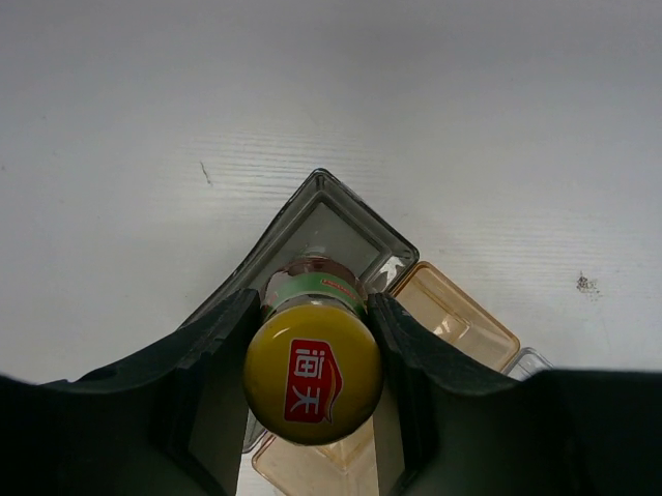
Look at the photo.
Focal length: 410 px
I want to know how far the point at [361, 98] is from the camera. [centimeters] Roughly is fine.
I'd estimate 30 cm.
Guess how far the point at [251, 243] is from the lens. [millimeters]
The depth is 296 mm.
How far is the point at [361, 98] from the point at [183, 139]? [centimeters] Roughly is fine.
13 cm or so.
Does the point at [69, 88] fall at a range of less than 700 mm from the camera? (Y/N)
Y.
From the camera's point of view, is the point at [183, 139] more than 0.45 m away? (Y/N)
N.
